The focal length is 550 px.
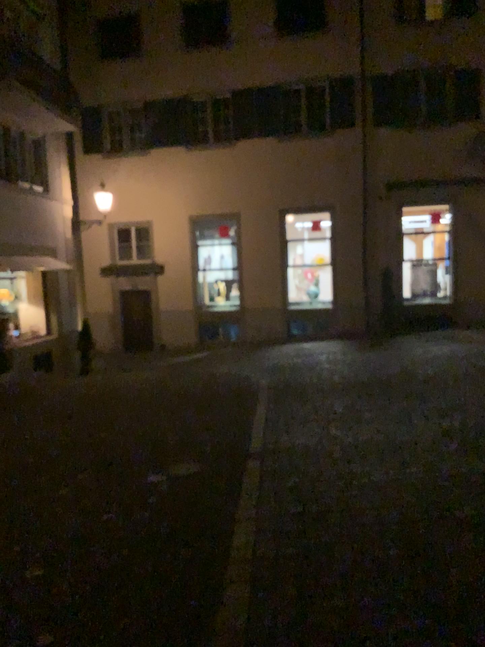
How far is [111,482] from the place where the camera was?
4.77m

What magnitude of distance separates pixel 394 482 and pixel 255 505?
1151 millimetres

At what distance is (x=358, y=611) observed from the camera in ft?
8.72

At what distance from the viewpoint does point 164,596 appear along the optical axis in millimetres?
2898

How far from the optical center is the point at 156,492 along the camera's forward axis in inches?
179

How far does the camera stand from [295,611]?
2.70 metres

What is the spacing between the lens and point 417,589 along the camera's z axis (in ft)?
9.34

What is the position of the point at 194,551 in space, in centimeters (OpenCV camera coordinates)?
(-29, 147, 344)

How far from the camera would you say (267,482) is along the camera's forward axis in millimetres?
4641

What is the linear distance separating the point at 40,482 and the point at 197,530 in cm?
175

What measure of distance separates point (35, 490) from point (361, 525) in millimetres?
2666

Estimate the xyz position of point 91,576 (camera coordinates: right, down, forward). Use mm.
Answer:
(-864, 1492, 3139)

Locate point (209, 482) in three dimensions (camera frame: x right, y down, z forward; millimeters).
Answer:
(-276, 1446, 4754)

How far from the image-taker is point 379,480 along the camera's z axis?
4477 millimetres

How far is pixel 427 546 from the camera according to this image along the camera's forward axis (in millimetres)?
3316
